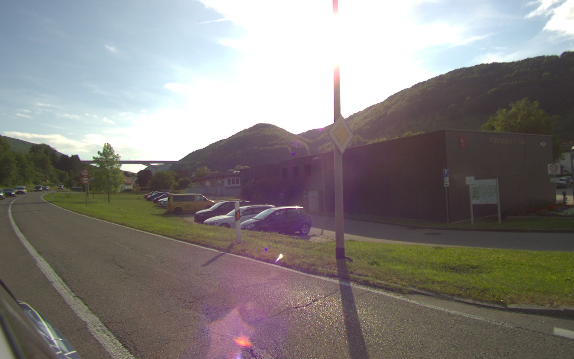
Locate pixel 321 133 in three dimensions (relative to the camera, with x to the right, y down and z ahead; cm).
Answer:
(79, -89, 607)

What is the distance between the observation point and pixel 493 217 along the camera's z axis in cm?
1993

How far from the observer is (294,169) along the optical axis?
34931 millimetres

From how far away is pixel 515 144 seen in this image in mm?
22398

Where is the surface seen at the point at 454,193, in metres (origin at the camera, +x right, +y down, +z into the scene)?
(10.74, 0.88, 18.58)

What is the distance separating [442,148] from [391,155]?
3998mm

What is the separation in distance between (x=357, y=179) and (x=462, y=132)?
339 inches

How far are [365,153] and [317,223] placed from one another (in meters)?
7.41

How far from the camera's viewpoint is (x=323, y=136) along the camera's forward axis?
6063mm

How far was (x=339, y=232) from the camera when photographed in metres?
16.4

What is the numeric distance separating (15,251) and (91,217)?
1046cm

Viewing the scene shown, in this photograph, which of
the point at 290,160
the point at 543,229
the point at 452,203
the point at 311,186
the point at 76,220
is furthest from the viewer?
the point at 290,160

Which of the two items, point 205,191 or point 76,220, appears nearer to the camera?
point 76,220

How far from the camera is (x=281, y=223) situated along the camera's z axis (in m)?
14.9

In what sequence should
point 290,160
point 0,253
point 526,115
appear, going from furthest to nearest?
1. point 526,115
2. point 290,160
3. point 0,253

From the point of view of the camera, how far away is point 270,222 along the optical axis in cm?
1471

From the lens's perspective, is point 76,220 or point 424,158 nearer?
point 76,220

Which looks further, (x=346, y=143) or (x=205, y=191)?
(x=205, y=191)

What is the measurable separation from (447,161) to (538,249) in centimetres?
1017

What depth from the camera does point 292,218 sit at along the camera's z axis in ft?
50.0

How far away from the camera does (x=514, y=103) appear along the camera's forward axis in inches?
2012

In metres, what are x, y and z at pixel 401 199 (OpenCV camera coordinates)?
(8.60, 1.47, 21.49)

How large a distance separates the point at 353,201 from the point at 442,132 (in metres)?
9.62
